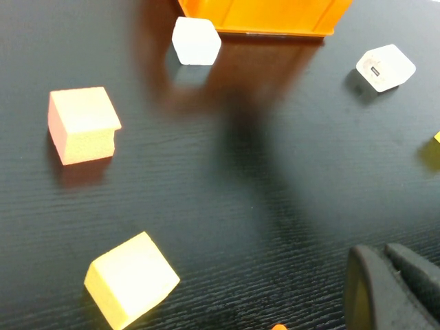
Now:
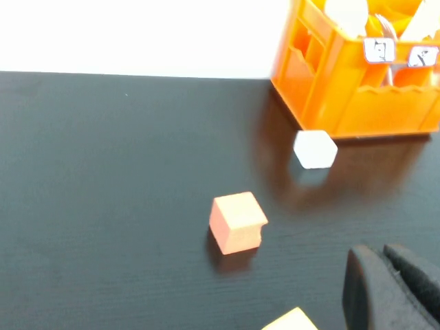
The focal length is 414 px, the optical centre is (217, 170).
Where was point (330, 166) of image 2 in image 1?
[212, 64]
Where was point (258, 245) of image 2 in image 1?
[111, 154]
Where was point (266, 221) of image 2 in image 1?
[119, 126]
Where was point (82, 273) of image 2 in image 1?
out of view
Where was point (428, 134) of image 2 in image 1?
[322, 37]
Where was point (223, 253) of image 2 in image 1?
[63, 163]
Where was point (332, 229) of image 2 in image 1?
[204, 139]
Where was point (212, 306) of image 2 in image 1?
[40, 229]
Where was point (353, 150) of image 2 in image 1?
[240, 48]
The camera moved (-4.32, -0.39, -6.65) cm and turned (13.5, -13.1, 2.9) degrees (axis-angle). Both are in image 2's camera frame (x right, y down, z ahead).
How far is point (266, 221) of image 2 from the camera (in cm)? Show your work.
In image 1: (119, 126)
Lens distortion: small
With the camera's turn undone = (119, 126) rotated by (-13.5, 13.1, -2.9) degrees = (216, 227)
Shift in x = 216 − 266 = -50 px
Pixels from centre = 216 − 217 = -1 px
Depth = (focal length × move right − pixels from centre × move ahead) ÷ shift = (414 × (-4.32) − (-1) × (-6.65)) ÷ (-50) = (-1788.48 − 6.65) ÷ (-50) = -1795.13 ÷ (-50) = 35.9 cm
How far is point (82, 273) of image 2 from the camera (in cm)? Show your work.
In image 1: out of view, so can't triangulate
Depth ≈ 33.9 cm
